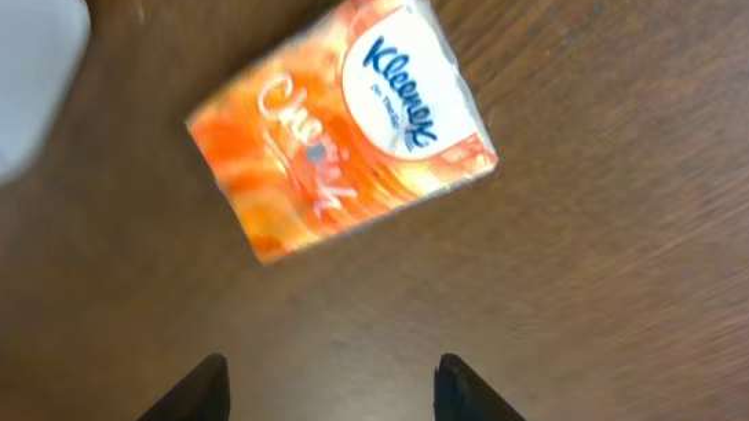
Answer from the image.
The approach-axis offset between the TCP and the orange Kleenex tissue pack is forty-nine millimetres.
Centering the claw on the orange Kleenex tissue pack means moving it four millimetres to the right and forty-one millimetres up.
